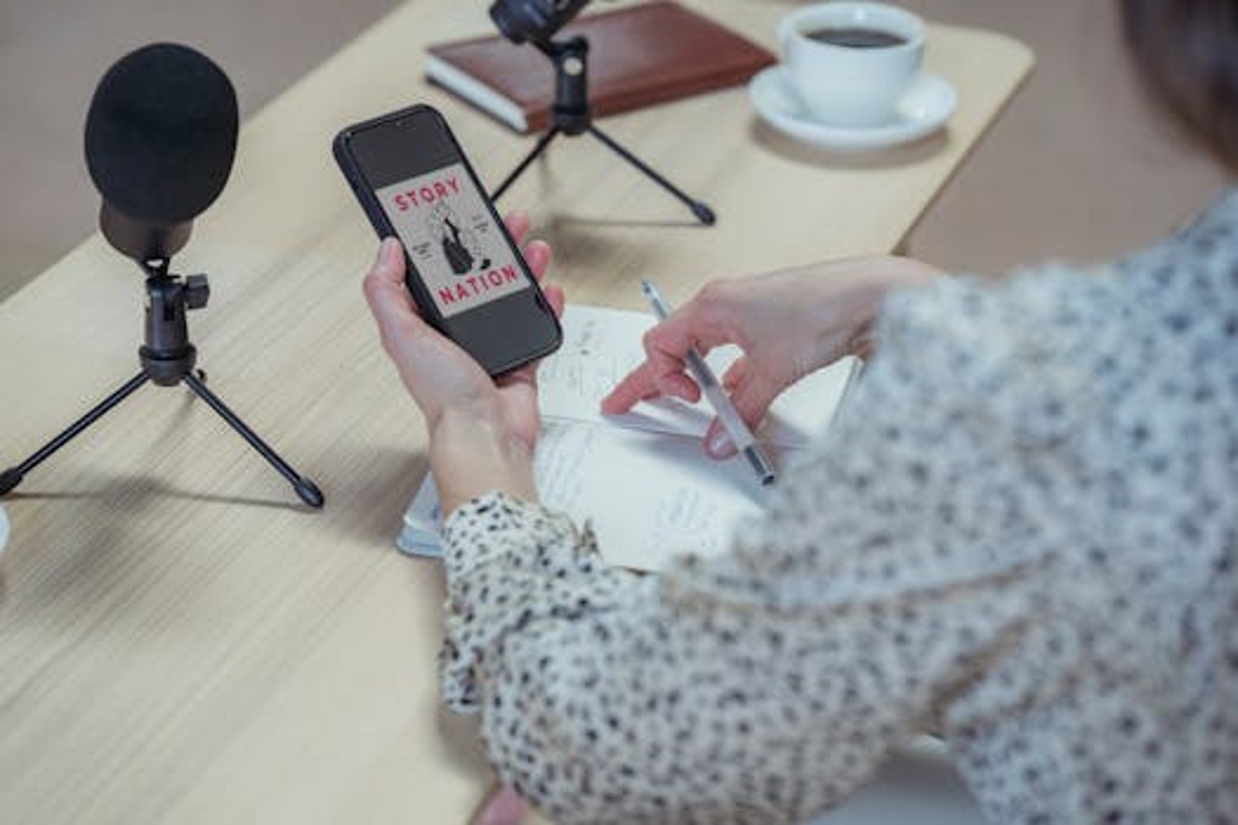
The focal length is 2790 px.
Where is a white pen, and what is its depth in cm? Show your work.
Position in the image: (718, 397)
Edges: (644, 281), (772, 482)
Span in pixels = sqrt((772 - 644)^2 + (482 - 281)^2) = 238 px
True span: about 12.6 cm
Depth = focal length * true span / span in pixels = 2790 * 12.6 / 238 = 147.7 cm
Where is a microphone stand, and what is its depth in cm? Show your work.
Position in the image: (583, 121)
Edges: (534, 43), (706, 225)
Span in pixels = sqrt((706 - 534)^2 + (225 - 43)^2) = 250 px
True span: about 15.8 cm
Depth = focal length * true span / span in pixels = 2790 * 15.8 / 250 = 176.3 cm
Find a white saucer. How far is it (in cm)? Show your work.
Position in the image: (835, 137)
Edges: (753, 104), (949, 119)
Span in pixels = sqrt((949 - 753)^2 + (119 - 104)^2) = 197 px
True span: about 13.0 cm
Depth = focal length * true span / span in pixels = 2790 * 13.0 / 197 = 184.1 cm
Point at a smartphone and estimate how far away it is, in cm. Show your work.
Position in the image: (449, 236)
Edges: (371, 121), (529, 361)
Span in pixels = sqrt((529 - 371)^2 + (361 - 121)^2) = 287 px
True span: about 15.4 cm
Depth = focal length * true span / span in pixels = 2790 * 15.4 / 287 = 149.7 cm
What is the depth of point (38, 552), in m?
1.405
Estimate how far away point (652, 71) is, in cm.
187.1
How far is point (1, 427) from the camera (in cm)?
149.4
